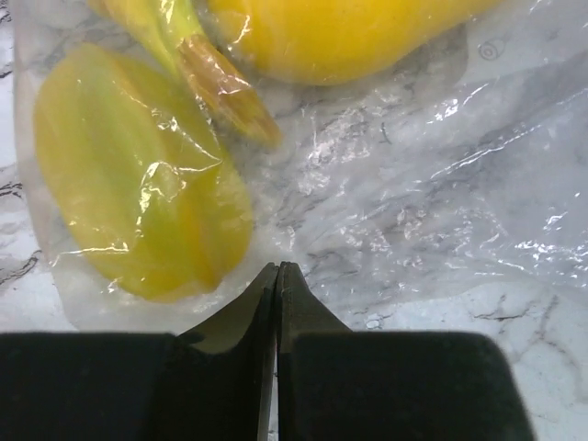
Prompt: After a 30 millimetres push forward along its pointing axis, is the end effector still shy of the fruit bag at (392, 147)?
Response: Yes

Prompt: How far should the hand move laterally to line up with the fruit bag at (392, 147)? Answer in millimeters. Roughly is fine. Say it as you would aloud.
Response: Fifty-two millimetres right

